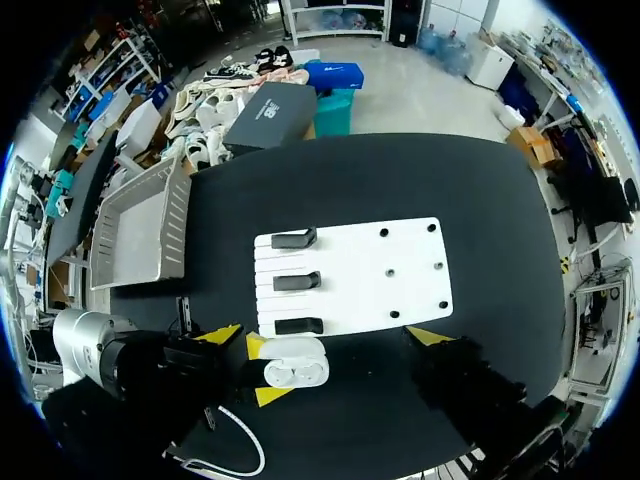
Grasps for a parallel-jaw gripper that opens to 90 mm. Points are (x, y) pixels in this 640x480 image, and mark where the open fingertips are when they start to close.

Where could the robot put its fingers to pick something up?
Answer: [[295, 229], [297, 256]]

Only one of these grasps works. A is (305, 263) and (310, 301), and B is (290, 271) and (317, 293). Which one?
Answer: A

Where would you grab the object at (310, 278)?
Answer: [[297, 269], [300, 297]]

